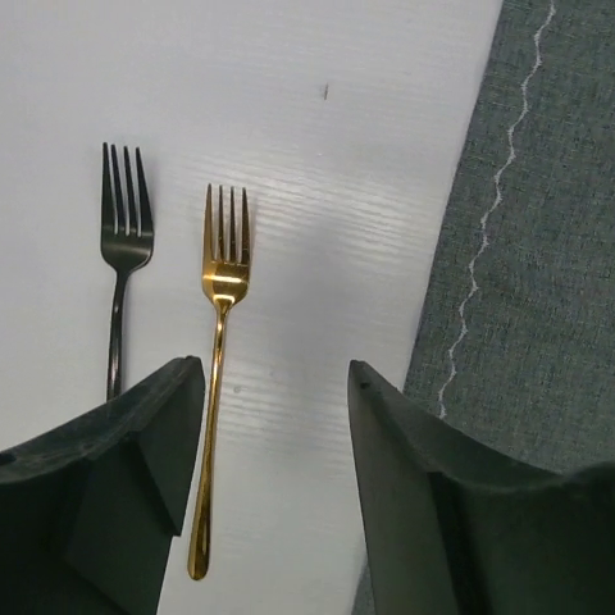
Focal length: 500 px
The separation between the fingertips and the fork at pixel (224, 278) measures 110 mm.
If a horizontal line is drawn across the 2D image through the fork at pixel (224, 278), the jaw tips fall below it.
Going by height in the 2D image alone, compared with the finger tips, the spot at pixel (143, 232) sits higher.
